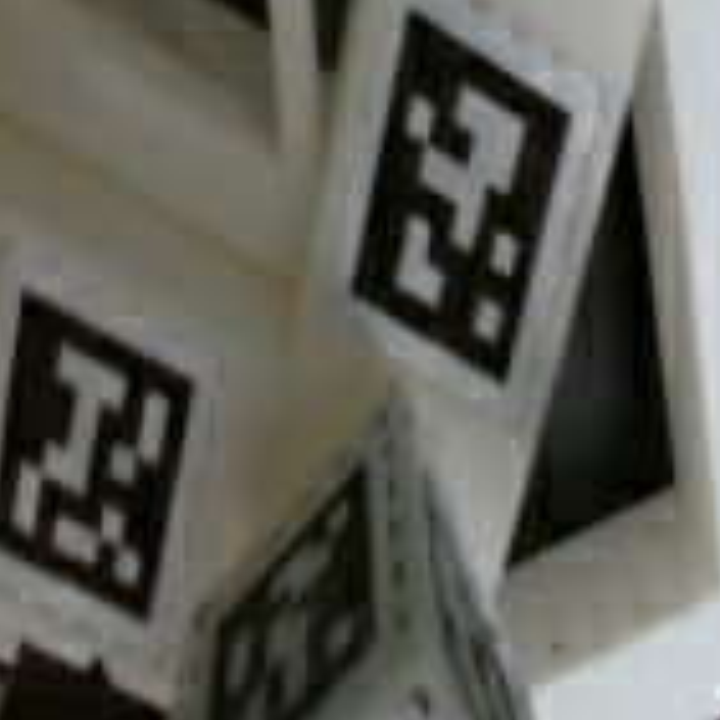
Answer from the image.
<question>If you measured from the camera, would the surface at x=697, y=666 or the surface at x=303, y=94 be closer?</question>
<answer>surface at x=303, y=94</answer>
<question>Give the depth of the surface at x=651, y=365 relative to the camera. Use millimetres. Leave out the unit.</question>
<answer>204</answer>
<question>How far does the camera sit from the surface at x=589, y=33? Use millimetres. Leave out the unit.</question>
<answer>87</answer>
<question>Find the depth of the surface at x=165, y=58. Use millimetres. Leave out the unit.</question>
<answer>94</answer>
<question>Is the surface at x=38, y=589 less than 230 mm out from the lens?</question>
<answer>yes</answer>
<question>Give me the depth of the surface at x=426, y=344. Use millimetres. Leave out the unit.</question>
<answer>93</answer>
